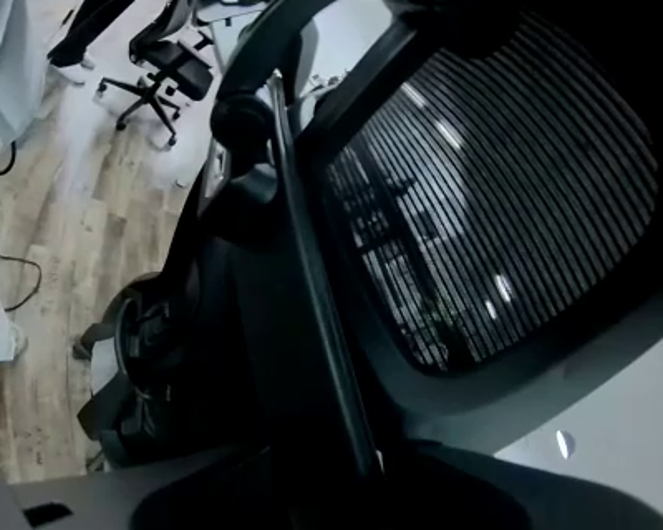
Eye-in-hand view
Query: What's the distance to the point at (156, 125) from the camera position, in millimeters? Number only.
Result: 1474
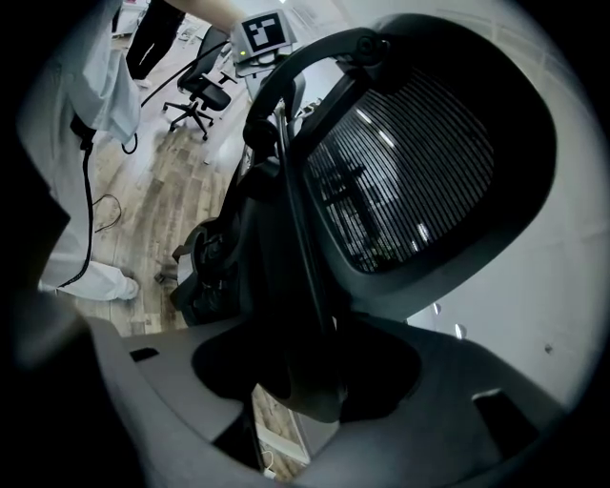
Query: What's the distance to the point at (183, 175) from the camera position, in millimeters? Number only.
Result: 925
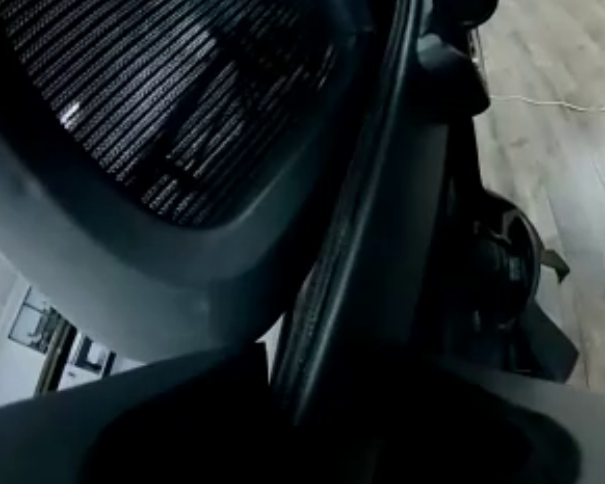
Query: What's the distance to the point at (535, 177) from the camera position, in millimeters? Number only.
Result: 969
